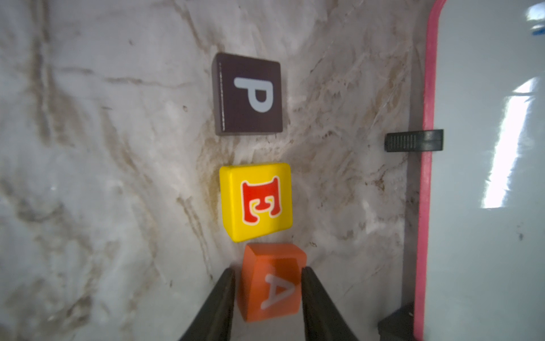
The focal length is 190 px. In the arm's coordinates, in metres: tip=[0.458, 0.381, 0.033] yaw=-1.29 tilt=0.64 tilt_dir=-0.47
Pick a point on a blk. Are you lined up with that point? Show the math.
Blk: pixel (271, 290)
Where the gripper would land if it went straight down: (269, 278)
Gap right in the picture ≈ -0.001 m
Gap up in the picture ≈ -0.003 m
Picture right, in the arm's axes = (cos(yaw), sin(yaw)) = (cos(-1.29), sin(-1.29)) = (0.277, -0.961)
Picture up, in the arm's axes = (-sin(yaw), cos(yaw)) = (0.961, 0.277)
Move = gap right × picture right + gap up × picture up = -0.001 × (0.277, -0.961) + (-0.003) × (0.961, 0.277) = (-0.003, 0.000) m
Goal = tip + move = (0.458, 0.381) + (-0.003, 0.000) = (0.455, 0.381) m
Length of the move = √((-0.003)² + 0.000²) = 0.003 m
Lined up (within 0.02 m)? 0.003 < 0.02, so yes
